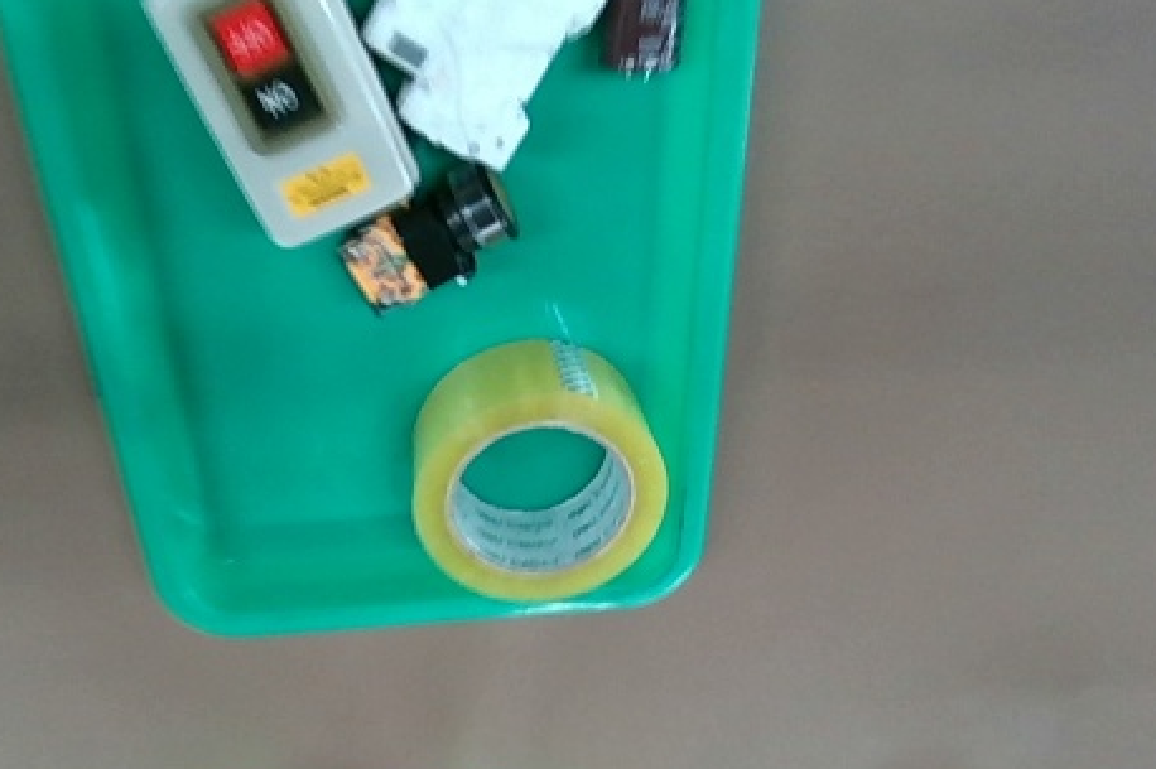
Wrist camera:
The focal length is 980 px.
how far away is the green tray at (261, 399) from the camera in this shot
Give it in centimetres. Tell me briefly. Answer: In this image, the depth of the green tray at (261, 399) is roughly 44.4 centimetres.
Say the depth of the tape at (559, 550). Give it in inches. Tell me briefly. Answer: The estimated depth of the tape at (559, 550) from the camera is 17.8 inches.
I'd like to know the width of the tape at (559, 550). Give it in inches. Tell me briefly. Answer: The width across the tape at (559, 550) works out to 4.1 inches.
